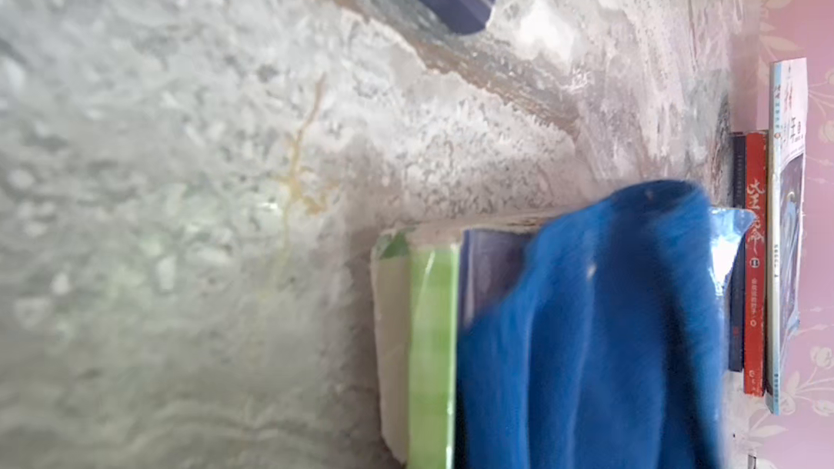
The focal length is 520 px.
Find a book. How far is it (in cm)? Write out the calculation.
Pixel: (784, 181)
Opposite edges: (775, 412), (790, 59)
Apparent size = sqrt((790 - 775)^2 + (412 - 59)^2) = 353 px
True size: about 27.5 cm
Depth = focal length * true size / apparent size = 520 * 27.5 / 353 = 40.5 cm
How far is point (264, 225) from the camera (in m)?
0.074
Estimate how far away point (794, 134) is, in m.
0.473
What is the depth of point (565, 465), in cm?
10.5
